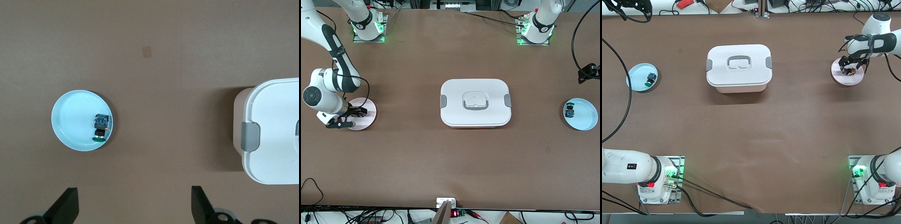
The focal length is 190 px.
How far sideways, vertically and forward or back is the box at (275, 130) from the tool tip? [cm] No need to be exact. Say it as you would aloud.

right by twenty-eight centimetres, up by one centimetre, forward by twenty-five centimetres

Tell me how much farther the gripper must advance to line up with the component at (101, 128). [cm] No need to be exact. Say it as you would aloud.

thirty-nine centimetres

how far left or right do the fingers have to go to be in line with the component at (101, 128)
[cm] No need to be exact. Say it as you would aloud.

left by twelve centimetres

